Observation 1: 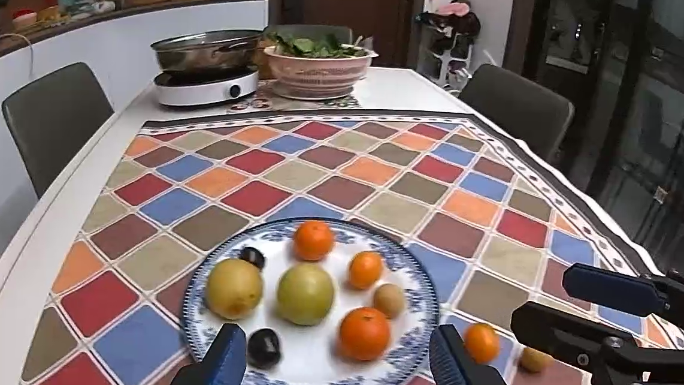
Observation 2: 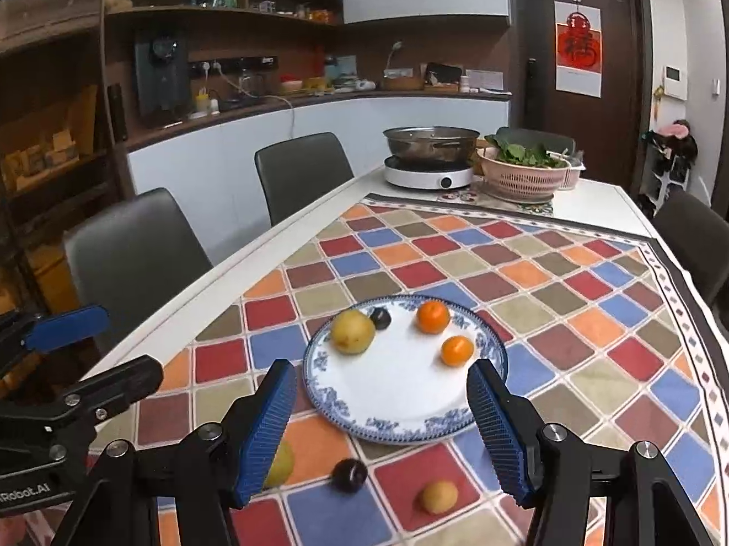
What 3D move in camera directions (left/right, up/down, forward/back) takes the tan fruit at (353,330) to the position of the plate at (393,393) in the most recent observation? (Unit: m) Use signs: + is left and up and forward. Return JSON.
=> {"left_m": -0.041, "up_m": -0.058, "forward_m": -0.029}
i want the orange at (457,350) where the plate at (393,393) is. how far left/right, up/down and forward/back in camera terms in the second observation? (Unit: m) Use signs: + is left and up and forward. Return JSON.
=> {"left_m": 0.067, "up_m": -0.039, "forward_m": -0.015}
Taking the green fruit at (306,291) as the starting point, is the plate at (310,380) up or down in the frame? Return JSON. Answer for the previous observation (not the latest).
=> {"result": "down"}
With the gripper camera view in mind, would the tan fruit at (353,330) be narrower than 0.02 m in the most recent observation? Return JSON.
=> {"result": false}
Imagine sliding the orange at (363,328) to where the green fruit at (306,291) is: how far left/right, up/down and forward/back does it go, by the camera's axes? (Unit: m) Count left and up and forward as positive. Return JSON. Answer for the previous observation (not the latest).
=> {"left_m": 0.042, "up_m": 0.024, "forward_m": 0.020}
